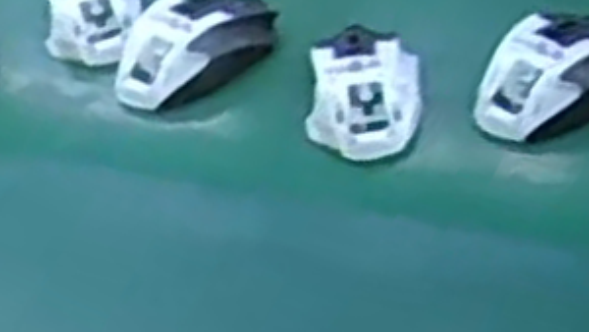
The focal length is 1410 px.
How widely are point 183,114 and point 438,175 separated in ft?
0.553

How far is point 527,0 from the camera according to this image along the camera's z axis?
1.064 m

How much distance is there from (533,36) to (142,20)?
25.2 cm

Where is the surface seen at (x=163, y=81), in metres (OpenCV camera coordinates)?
(-0.081, -0.052, 0.877)

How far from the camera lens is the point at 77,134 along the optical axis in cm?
88.6

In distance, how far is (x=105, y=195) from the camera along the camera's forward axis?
2.876 ft

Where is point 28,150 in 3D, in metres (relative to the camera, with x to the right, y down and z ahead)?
(-0.165, -0.010, 0.892)

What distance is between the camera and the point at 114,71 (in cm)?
90.1

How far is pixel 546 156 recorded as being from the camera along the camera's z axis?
0.800 metres

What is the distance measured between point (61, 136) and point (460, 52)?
1.171 ft

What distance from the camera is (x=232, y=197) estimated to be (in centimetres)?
85.3

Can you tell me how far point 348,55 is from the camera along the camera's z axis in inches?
32.81

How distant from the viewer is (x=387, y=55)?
0.839 metres

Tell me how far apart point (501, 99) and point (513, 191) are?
6.2 centimetres

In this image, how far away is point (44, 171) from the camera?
888 millimetres

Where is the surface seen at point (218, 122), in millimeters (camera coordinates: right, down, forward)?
(-46, -26, 856)

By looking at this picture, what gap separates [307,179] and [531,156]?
133 millimetres
